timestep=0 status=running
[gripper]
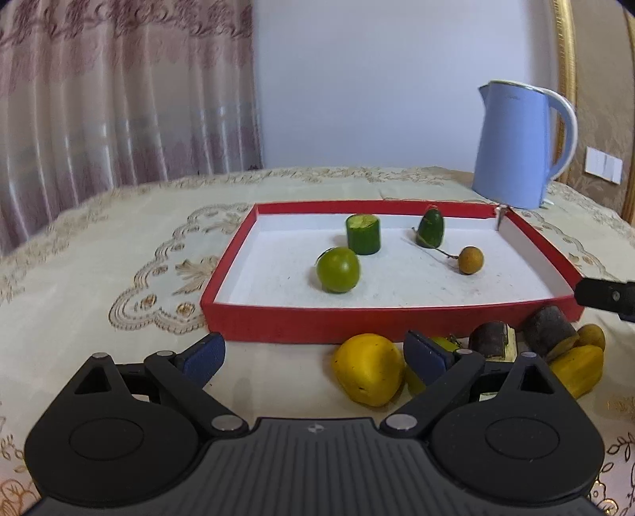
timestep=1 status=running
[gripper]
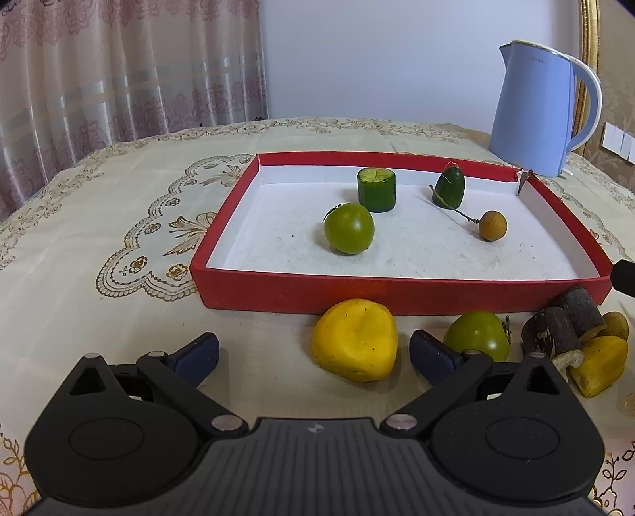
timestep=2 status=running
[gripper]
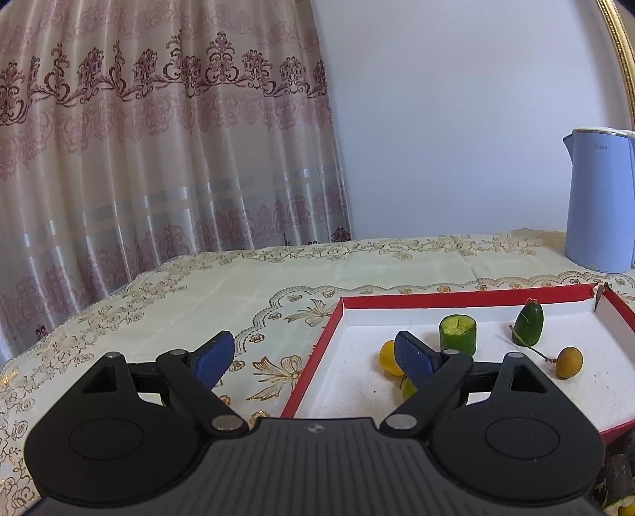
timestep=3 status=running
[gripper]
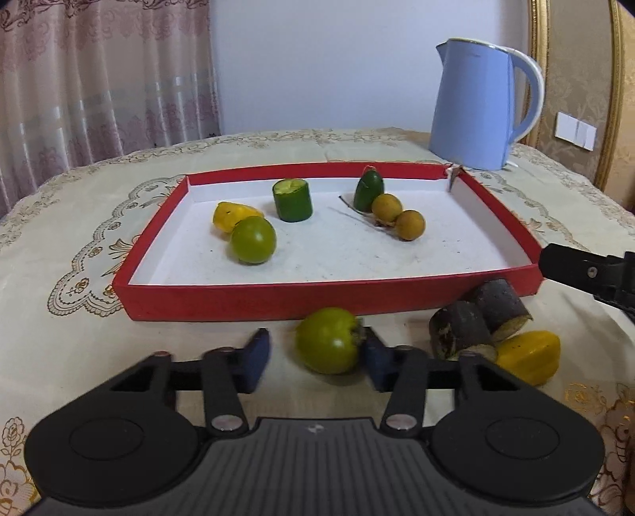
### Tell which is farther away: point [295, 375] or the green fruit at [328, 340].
point [295, 375]

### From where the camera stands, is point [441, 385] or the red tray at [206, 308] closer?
point [441, 385]

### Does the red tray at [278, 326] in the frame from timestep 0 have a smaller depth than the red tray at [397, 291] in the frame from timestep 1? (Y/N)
N

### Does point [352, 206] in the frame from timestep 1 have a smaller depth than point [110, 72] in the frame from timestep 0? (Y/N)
Y

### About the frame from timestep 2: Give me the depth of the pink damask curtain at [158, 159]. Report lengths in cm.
78.1

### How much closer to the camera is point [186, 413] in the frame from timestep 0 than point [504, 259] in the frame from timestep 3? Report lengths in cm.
16.6

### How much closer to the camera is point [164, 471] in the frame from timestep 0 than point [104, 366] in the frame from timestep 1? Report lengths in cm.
3.2

